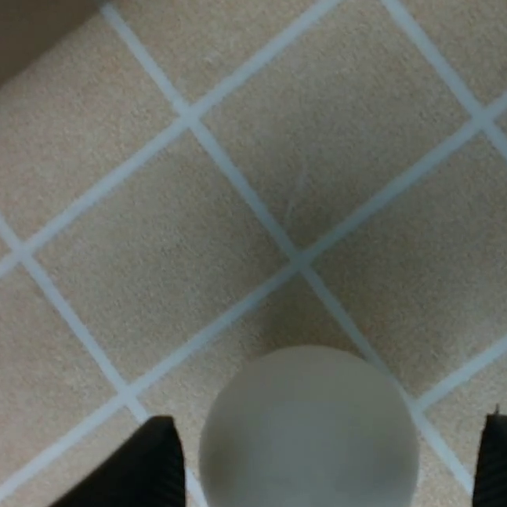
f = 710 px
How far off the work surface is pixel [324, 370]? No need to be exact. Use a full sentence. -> Pixel [324, 370] is 0.03 m above the work surface.
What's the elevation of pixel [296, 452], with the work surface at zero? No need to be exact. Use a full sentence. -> Relative to the work surface, the height of pixel [296, 452] is 0.04 m.
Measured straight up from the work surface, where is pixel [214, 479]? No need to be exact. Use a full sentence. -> Relative to the work surface, the height of pixel [214, 479] is 0.03 m.
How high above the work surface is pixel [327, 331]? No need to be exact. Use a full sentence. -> Pixel [327, 331] is 0.00 m above the work surface.
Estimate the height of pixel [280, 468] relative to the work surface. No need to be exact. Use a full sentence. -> Pixel [280, 468] is 0.04 m above the work surface.
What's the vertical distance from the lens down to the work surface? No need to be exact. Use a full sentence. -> The lens's height over the work surface is 0.15 m.
